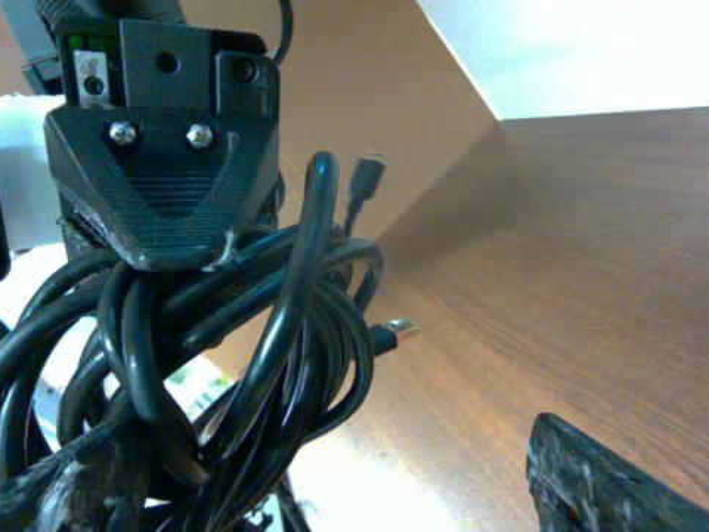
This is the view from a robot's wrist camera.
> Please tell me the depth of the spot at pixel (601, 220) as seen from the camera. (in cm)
Estimated at 60.0 centimetres.
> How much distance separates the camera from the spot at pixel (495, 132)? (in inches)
40.4 inches, roughly.
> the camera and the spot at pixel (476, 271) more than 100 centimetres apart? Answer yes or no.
No
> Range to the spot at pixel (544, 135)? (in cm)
Around 87.1 centimetres.
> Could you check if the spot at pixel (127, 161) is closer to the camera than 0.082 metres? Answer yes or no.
No
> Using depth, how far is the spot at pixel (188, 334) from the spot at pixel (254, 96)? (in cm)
Straight line: 8.8 centimetres.
